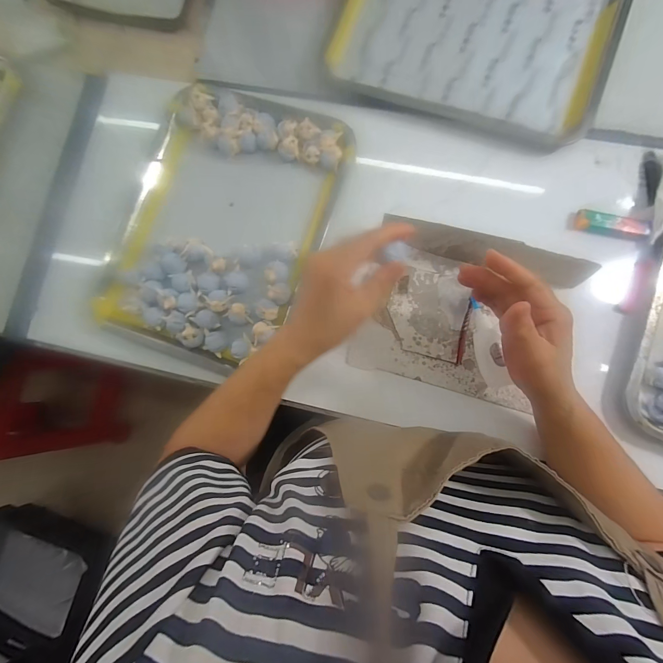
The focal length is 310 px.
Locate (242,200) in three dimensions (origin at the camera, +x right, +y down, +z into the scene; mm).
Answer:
(-120, -176, 412)

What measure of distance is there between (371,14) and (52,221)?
0.524 meters

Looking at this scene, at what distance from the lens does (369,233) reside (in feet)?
0.767

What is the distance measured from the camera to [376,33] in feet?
1.381

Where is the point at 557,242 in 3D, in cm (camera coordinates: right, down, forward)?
(30.9, -12.1, 41.8)

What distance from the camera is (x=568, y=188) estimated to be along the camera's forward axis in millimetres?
402

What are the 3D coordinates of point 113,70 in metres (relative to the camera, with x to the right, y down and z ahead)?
(-0.328, -0.394, 0.461)

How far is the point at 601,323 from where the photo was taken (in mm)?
369

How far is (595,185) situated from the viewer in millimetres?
388

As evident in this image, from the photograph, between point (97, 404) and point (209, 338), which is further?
point (97, 404)

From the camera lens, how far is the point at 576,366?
0.376 m

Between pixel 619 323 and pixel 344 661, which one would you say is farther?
pixel 619 323

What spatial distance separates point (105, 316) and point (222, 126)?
0.287 metres

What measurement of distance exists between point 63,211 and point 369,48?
0.480 meters

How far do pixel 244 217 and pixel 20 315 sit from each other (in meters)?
0.332

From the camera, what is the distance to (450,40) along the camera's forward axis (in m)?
0.411

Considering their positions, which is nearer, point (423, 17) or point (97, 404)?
point (423, 17)

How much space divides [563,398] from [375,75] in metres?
0.451

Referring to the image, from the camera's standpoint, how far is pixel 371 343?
1.233ft

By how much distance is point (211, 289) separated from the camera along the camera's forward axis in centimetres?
38.0

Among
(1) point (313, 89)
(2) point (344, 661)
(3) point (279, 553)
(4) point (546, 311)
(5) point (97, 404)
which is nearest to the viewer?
(2) point (344, 661)

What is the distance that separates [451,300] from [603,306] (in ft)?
0.618

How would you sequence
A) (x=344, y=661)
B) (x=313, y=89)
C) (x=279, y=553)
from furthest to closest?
(x=313, y=89) → (x=279, y=553) → (x=344, y=661)
